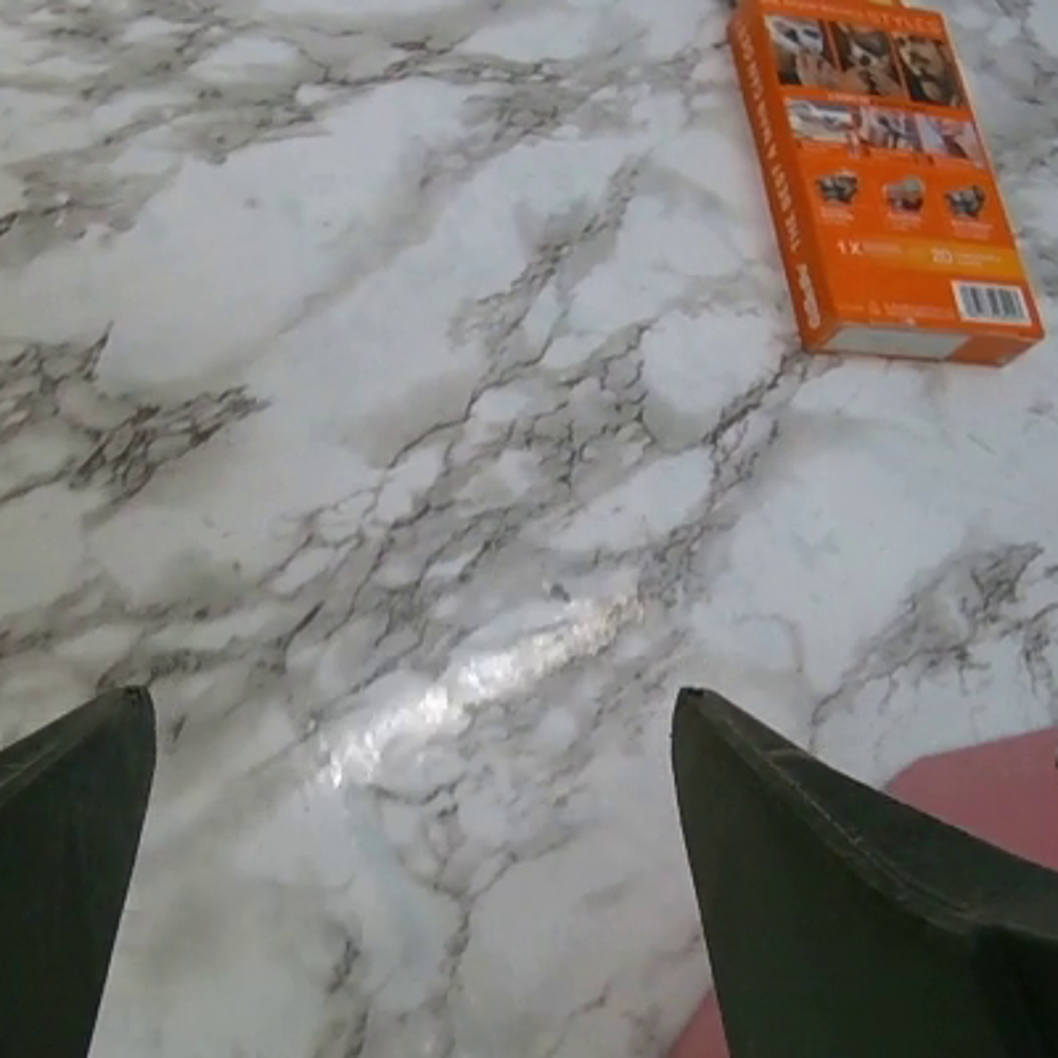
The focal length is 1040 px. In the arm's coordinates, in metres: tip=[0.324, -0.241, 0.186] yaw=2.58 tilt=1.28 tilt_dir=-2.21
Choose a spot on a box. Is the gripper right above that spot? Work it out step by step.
Box: pixel (903, 260)
Going straight down, the gripper lands at: (289, 866)
Offset right in the picture ≈ 0.226 m
Offset up in the picture ≈ 0.237 m
Picture right, in the arm's axes = (cos(yaw), sin(yaw)) = (cos(2.58), sin(2.58)) = (-0.846, 0.533)
Picture up, in the arm's axes = (-sin(yaw), cos(yaw)) = (-0.533, -0.846)
Move = offset right × picture right + offset up × picture up = 0.226 × (-0.846, 0.533) + 0.237 × (-0.533, -0.846) = (-0.318, -0.080) m
Goal = tip + move = (0.324, -0.241) + (-0.318, -0.080) = (0.006, -0.321) m
Distance to move = √((-0.318)² + (-0.080)²) = 0.328 m
Lined up (within 0.02 m)? 0.328 ≥ 0.02, so no
